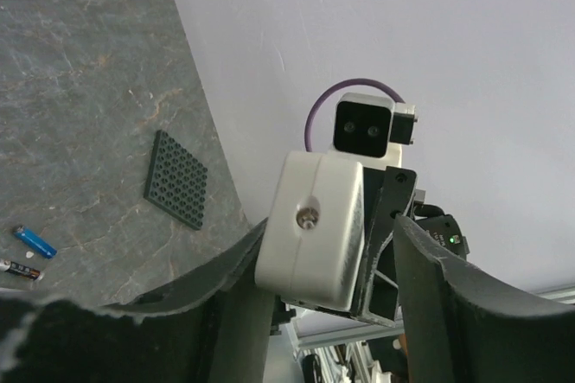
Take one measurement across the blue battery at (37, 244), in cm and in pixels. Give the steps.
Real size: about 4.2 cm
Edge pixels: (17, 228), (53, 256)
Size in pixels = sqrt((53 - 17)^2 + (256 - 228)^2) = 46 px
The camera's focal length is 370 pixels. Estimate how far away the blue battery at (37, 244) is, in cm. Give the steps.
Depth = focal length * real size / size in pixels = 370 * 4.2 / 46 = 33.8 cm
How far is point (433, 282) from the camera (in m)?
0.084
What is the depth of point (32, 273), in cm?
35.4
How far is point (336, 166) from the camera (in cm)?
11.2
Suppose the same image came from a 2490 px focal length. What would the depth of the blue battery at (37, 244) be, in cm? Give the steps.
Depth = focal length * real size / size in pixels = 2490 * 4.2 / 46 = 227.3 cm
